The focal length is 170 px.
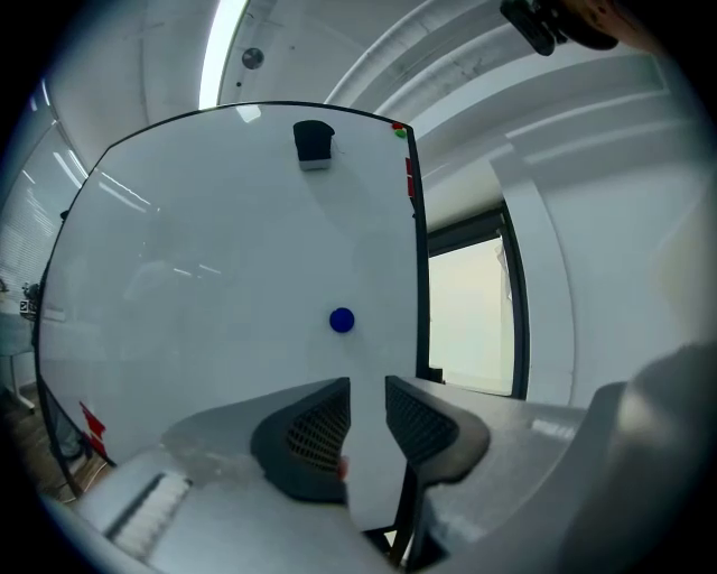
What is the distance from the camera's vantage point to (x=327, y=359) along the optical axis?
0.616ft

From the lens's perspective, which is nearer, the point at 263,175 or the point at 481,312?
the point at 263,175

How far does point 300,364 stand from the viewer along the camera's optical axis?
0.587 feet

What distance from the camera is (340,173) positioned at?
0.251m

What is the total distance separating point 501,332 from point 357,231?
29.23 inches

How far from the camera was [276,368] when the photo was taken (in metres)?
0.171

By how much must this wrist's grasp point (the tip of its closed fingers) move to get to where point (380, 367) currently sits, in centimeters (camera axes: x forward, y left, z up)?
(9.0, -1.5, -4.5)

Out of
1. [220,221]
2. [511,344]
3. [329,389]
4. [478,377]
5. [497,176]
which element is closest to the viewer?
[329,389]

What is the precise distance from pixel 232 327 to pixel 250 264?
0.266 feet

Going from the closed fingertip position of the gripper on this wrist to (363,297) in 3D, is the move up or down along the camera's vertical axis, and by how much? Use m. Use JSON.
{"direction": "up", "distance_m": 0.043}

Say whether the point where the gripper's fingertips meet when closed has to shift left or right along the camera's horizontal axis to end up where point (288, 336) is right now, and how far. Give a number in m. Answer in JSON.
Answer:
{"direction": "left", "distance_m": 0.093}

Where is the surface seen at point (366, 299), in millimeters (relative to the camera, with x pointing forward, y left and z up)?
(215, -6, -14)

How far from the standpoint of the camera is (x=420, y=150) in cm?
62.0

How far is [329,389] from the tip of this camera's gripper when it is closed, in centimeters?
3.6

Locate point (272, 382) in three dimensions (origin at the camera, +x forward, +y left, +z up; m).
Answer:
(0.166, 0.103, -0.108)

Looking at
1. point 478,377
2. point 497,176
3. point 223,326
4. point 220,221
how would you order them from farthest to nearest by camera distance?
point 478,377
point 497,176
point 220,221
point 223,326

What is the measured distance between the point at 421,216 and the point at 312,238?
186 millimetres

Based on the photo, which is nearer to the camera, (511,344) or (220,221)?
(220,221)

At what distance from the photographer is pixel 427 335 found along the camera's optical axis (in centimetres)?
22.3

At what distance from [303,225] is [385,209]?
13.3 cm

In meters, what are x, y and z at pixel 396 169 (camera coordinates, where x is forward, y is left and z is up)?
(0.285, -0.066, 0.232)

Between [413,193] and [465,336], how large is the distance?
2.293ft

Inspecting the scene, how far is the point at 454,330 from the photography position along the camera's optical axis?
74.9 centimetres

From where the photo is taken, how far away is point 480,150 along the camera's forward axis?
1.457 feet

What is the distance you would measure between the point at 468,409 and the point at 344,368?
0.530 ft

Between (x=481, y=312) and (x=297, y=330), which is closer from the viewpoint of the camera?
(x=297, y=330)

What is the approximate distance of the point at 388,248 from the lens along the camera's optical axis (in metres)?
0.240
